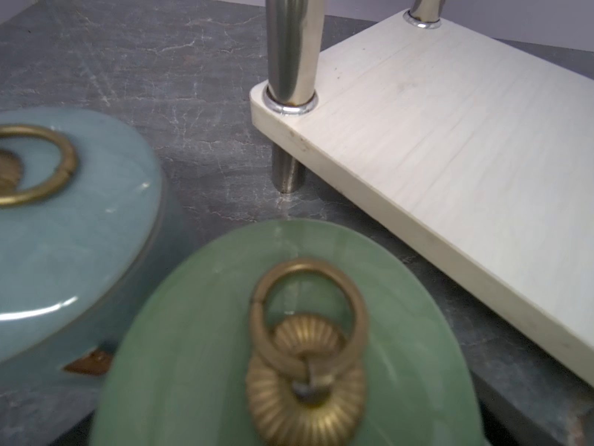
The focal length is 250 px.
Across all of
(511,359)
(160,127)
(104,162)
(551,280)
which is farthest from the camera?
(160,127)

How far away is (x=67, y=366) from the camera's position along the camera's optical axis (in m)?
0.068

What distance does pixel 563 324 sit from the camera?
0.280 ft

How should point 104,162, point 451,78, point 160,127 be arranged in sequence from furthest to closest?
point 160,127, point 451,78, point 104,162

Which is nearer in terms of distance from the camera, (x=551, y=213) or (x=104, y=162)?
(x=104, y=162)

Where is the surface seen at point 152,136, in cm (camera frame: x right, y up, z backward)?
(-11.9, 6.7, -20.6)

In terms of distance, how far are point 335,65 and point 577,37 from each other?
0.477m

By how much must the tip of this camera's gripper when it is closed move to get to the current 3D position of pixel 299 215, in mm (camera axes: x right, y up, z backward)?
(1, 54, -80)

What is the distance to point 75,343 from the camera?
0.064m

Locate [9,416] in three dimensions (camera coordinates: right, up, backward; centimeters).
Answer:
(-12.6, -8.0, -11.2)

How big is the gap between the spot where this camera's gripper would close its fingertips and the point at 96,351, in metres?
0.064

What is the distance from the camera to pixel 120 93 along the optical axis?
0.758 ft

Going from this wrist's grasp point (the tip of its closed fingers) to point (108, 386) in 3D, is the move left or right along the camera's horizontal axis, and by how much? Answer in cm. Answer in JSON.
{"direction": "left", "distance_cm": 4.2}

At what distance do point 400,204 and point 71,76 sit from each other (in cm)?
31.7

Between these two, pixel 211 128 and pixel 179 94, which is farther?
pixel 179 94

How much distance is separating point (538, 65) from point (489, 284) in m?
0.186

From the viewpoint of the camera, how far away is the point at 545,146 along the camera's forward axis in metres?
0.133

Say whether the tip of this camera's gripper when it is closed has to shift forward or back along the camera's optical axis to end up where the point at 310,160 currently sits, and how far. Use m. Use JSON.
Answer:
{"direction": "forward", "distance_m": 0.032}

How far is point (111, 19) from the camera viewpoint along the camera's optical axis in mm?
301

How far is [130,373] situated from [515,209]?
0.148 m

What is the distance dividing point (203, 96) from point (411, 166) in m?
0.207

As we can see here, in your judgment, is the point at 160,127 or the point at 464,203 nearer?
the point at 464,203

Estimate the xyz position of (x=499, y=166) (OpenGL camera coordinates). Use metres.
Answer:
(0.100, 0.026, -0.122)

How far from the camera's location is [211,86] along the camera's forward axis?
24.7 centimetres

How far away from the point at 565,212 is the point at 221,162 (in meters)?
0.203

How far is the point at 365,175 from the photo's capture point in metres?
0.112

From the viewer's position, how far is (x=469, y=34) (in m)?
0.200
